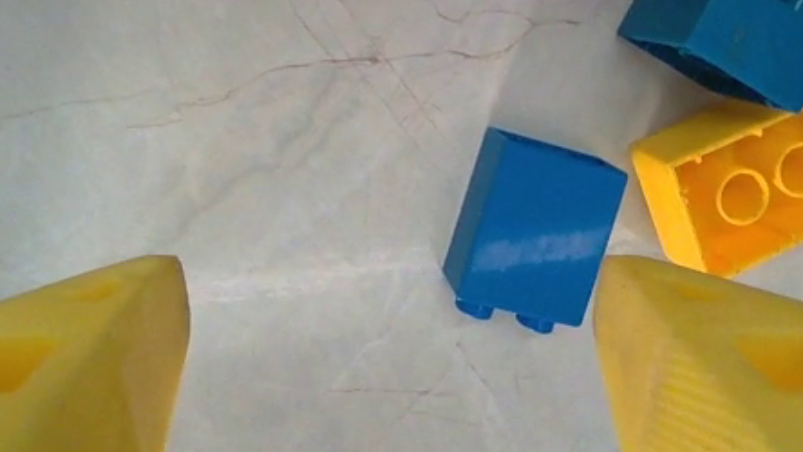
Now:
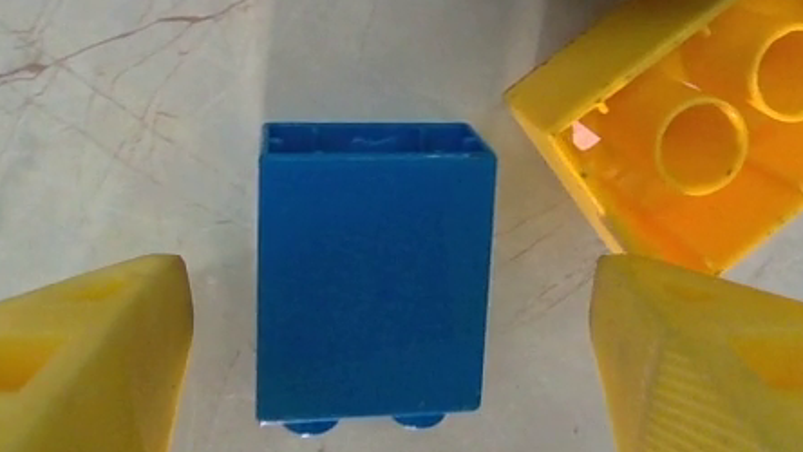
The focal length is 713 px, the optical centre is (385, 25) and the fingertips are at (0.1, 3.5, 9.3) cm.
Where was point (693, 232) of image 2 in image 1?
[727, 244]
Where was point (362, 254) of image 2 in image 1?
[541, 212]
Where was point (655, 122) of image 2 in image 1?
[720, 177]
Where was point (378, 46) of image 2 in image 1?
[563, 99]
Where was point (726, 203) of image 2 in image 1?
[748, 233]
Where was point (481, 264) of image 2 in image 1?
[604, 239]
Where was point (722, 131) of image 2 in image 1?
[755, 191]
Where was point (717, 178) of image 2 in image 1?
[747, 217]
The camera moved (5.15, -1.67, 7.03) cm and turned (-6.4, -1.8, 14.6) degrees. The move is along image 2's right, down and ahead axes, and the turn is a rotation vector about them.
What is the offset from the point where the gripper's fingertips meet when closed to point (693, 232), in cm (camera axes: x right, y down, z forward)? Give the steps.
Same point in image 1: (727, 244)
Lens distortion: small
Corrected for the turn = (727, 244) rotated by (6.4, 1.8, -14.6) degrees = (782, 69)
Parallax in y = 69 - 232 = -163 px
Pixels from centre = 69 - 25 = 44 px
Depth = (focal length · move down - pixels from centre · move ahead) / parallax = (713 · (-1.67) - 44 · 7.03) / (-163) = (-1190.71 - 309.32) / (-163) = -1500.03 / (-163) = 9.2 cm
Right of the camera = (x - centre x) · depth / focal length = (693 - 385) · 9.2 / 713 = 4.0 cm
Down from the camera = (y - centre y) · depth / focal length = (232 - 25) · 9.2 / 713 = 2.7 cm
Offset = (right, down, depth) - fingertips = (4.0, 2.7, 9.2) - (0.1, 3.5, 9.3) = (3.9, -0.8, -0.1) cm
Between the fingers? maybe
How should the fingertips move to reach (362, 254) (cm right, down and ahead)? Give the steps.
Same point in image 1: (541, 212)
Lens distortion: small
Corrected for the turn = (541, 212) rotated by (6.4, 1.8, -14.6) degrees = (593, 84)
Parallax in x = 593 - 362 = 231 px
Pixels from centre = 593 - 385 = 208 px
Depth = (focal length · move right - pixels from centre · move ahead) / parallax = (713 · 5.15 - 208 · 7.03) / 231 = (3671.95 - 1462.24) / 231 = 2209.71 / 231 = 9.6 cm
Right of the camera = (x - centre x) · depth / focal length = (362 - 385) · 9.6 / 713 = -0.3 cm
Down from the camera = (y - centre y) · depth / focal length = (254 - 25) · 9.6 / 713 = 3.1 cm
Offset = (right, down, depth) - fingertips = (-0.3, 3.1, 9.6) - (0.1, 3.5, 9.3) = (-0.4, -0.4, 0.3) cm
Between the fingers? yes
